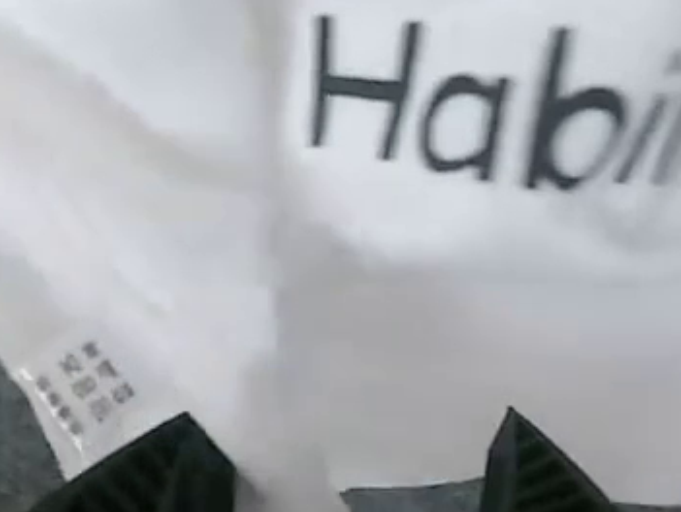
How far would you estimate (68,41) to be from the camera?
13.5cm

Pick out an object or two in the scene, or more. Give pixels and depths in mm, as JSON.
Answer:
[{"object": "white shirt", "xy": [423, 268], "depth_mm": 139}]

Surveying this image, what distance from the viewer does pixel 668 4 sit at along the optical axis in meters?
0.120

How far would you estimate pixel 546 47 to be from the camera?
12.4 centimetres

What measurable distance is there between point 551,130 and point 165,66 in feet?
0.191

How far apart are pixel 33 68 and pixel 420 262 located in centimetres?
6.9

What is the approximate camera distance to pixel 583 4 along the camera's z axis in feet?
0.397

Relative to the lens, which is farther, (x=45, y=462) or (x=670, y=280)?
(x=45, y=462)

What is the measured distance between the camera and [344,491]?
6.49 inches

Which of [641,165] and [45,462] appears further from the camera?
[45,462]

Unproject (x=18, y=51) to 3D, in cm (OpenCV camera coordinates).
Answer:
(-5.1, -3.2, 13.7)

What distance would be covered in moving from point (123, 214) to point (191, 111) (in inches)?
0.82

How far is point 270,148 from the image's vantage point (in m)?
0.137

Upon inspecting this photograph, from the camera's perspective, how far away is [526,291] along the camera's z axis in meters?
0.140

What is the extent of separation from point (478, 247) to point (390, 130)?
23 mm

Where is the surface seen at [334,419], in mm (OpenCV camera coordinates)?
(-1, 29, 152)

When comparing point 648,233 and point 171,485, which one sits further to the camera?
point 648,233

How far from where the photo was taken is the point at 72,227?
14.4cm
